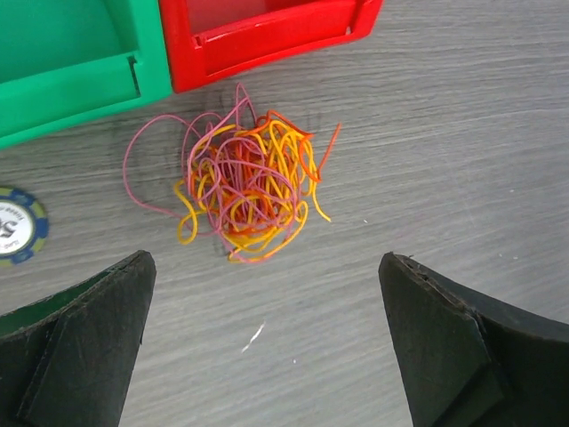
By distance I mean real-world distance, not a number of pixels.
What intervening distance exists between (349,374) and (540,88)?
291mm

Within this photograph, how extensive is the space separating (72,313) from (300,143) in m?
0.154

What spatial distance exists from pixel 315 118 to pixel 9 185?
6.94 inches

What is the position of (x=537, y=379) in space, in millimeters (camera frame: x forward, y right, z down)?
(63, 42, 27)

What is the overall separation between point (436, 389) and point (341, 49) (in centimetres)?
21.5

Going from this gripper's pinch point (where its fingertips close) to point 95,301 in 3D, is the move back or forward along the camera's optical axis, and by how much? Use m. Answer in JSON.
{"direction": "back", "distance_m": 0.052}

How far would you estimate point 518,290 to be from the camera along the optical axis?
36.4 cm

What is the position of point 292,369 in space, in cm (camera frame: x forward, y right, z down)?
(27.4, 0.6, 11.2)

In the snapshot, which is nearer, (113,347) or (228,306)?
(113,347)

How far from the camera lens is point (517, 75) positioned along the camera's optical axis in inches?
12.59

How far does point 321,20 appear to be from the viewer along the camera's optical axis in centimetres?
20.1

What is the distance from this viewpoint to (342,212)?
0.271 m

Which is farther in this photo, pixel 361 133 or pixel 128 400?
pixel 361 133

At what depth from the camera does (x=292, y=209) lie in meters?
0.205

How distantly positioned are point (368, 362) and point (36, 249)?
0.796ft

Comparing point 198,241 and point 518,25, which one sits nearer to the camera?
point 198,241

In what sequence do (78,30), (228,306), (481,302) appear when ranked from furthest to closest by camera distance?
(228,306) > (78,30) > (481,302)

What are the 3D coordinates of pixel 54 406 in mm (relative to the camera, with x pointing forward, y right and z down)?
(79, -48, 40)

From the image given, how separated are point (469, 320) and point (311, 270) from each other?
0.609 feet

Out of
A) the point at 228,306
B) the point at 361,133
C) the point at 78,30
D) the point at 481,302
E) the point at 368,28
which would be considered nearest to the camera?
the point at 481,302

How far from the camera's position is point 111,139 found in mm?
205

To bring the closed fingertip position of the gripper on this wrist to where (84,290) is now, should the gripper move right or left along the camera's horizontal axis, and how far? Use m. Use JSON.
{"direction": "left", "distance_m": 0.049}

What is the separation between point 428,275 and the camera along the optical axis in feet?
0.383

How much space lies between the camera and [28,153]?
190 mm

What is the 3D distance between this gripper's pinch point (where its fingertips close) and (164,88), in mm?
97

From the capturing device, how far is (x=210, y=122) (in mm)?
223

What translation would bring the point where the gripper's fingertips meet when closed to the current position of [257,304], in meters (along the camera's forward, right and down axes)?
(0.106, -0.013, 0.042)
